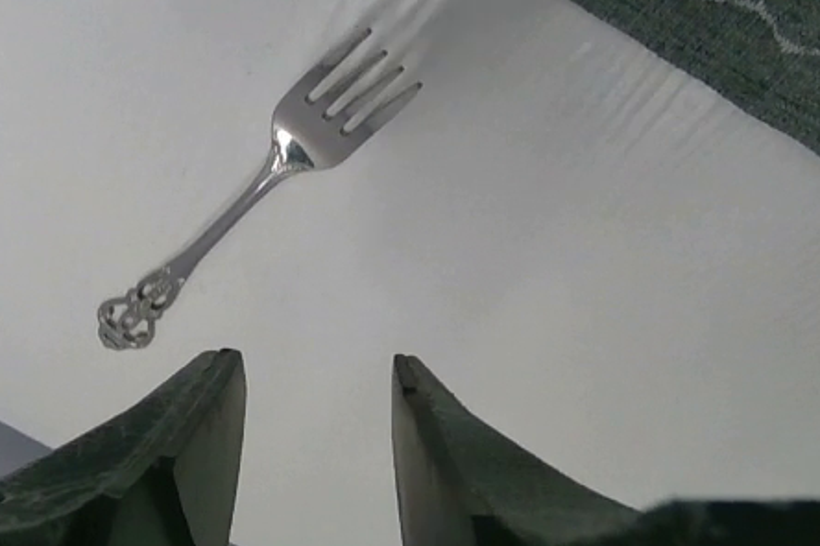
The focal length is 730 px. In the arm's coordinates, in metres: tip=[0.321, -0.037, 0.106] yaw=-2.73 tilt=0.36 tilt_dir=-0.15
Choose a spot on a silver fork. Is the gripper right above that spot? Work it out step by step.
Silver fork: pixel (318, 131)
Where the gripper would land: (418, 150)
Offset right in the picture ~ -0.031 m
Offset up in the picture ~ 0.002 m
Picture right, in the arm's axes = (cos(yaw), sin(yaw)) = (cos(-2.73), sin(-2.73)) = (-0.916, -0.400)
Picture up, in the arm's axes = (-sin(yaw), cos(yaw)) = (0.400, -0.916)
Move = offset right * picture right + offset up * picture up = -0.031 * (-0.916, -0.400) + 0.002 * (0.400, -0.916) = (0.029, 0.011) m
Goal = tip + move = (0.321, -0.037) + (0.029, 0.011) = (0.350, -0.026) m
Length of the move = sqrt(0.029**2 + 0.011**2) = 0.031 m
Lined up (within 0.02 m)? 0.031 >= 0.02, so no
